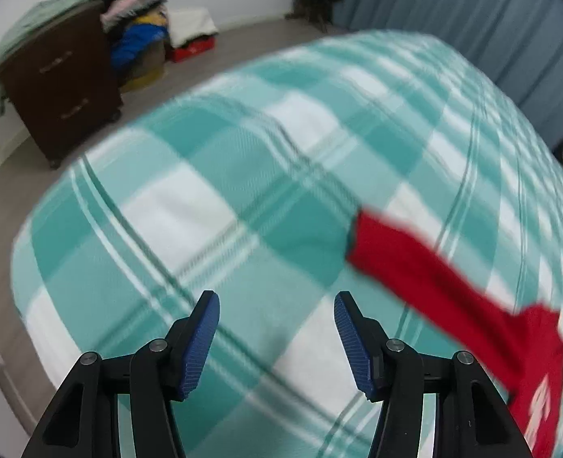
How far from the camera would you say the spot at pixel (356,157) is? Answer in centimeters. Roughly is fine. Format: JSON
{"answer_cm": 26}
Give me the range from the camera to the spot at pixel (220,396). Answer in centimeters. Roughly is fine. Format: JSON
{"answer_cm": 14}
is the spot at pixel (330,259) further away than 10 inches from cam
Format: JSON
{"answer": false}
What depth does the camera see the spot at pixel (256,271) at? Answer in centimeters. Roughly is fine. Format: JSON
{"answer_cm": 19}
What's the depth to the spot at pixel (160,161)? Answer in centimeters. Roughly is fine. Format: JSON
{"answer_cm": 21}
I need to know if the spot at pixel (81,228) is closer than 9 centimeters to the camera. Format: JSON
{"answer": false}
